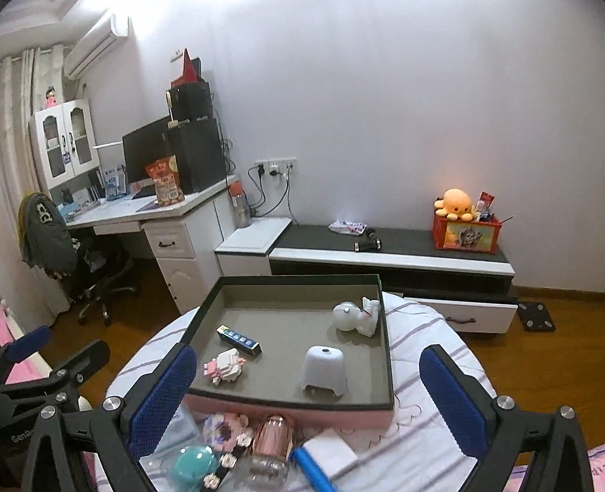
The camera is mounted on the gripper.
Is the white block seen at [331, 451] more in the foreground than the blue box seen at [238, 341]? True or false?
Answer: true
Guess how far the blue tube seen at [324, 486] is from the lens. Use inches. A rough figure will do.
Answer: 7
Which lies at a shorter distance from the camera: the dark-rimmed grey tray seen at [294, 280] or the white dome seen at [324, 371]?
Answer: white dome
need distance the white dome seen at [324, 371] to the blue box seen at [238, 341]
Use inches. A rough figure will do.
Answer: 6
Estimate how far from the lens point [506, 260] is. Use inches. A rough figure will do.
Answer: 40
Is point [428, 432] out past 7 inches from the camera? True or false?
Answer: true
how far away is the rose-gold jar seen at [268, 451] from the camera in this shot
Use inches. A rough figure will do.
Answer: 8
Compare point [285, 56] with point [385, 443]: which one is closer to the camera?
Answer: point [385, 443]
